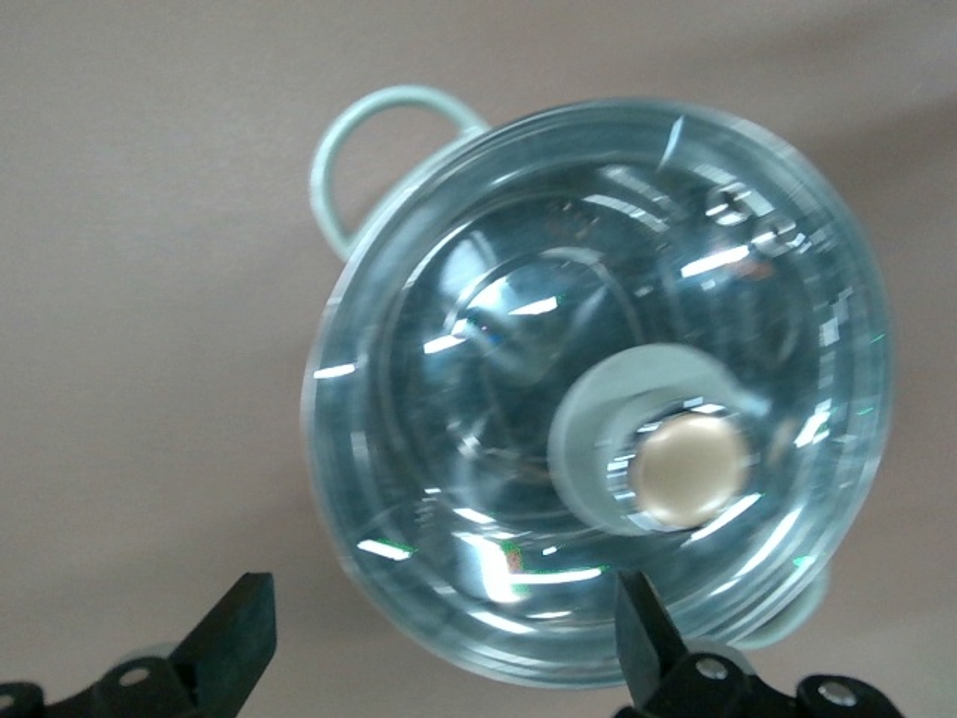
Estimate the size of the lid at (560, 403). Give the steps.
Real size ≈ 24.3 cm
Endpoints: (317, 490), (881, 290)
Size in pixels = √((881 - 317)² + (490 - 290)²) = 598 px
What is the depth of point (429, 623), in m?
0.242
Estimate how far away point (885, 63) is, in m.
0.359
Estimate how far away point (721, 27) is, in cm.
33.9
